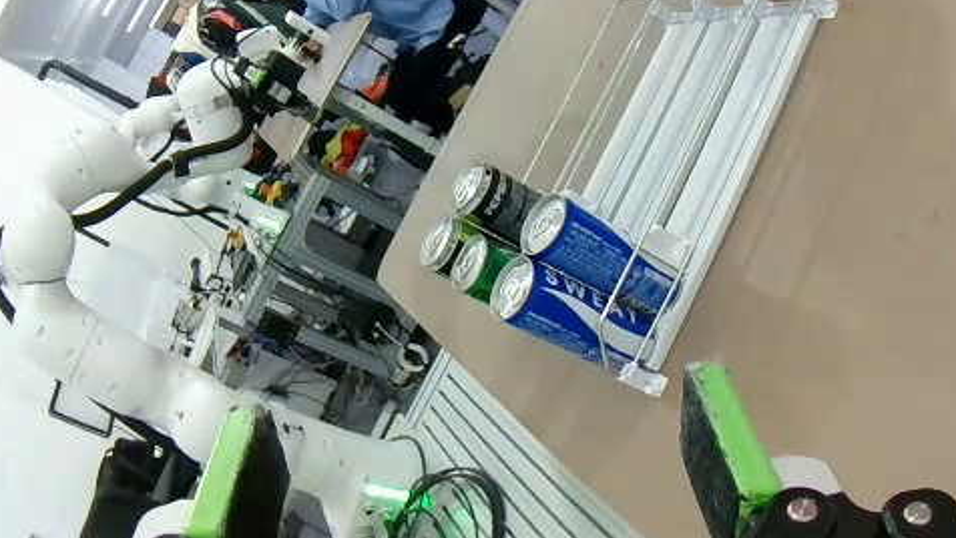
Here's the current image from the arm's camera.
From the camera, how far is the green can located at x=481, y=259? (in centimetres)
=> 60.4 centimetres
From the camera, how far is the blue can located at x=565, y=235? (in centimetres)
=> 53.1 centimetres
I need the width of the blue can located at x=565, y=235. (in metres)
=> 0.046 metres
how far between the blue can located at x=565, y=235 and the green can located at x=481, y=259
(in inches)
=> 4.0 inches
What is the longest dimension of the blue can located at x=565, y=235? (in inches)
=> 5.1 inches
